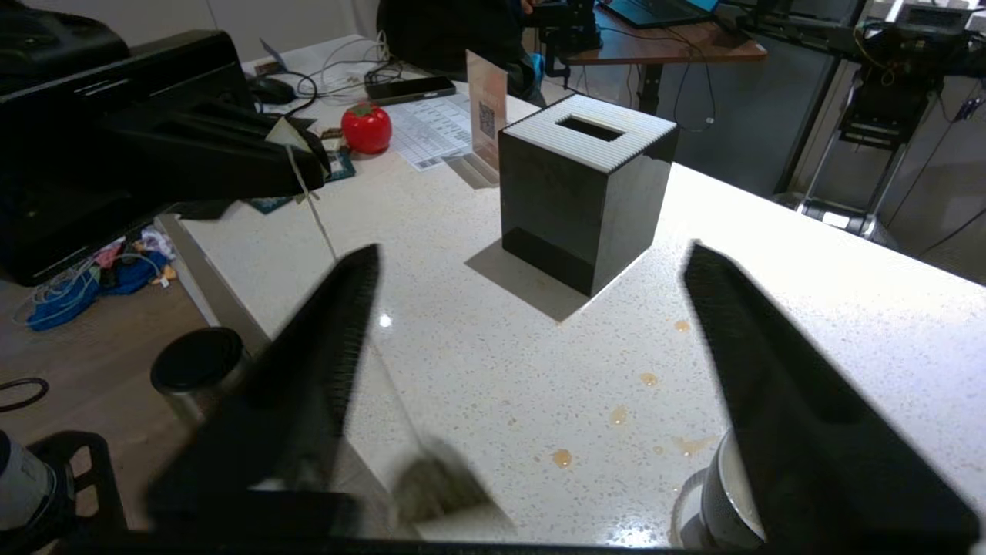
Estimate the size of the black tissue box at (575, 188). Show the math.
Real span ≈ 20.7 cm
Opposite edges: (553, 277), (598, 100)
Apparent span = √((598 - 553)² + (277 - 100)²) = 183 px
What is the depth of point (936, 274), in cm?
55.4
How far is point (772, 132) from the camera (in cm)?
179.5
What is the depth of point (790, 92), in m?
1.690
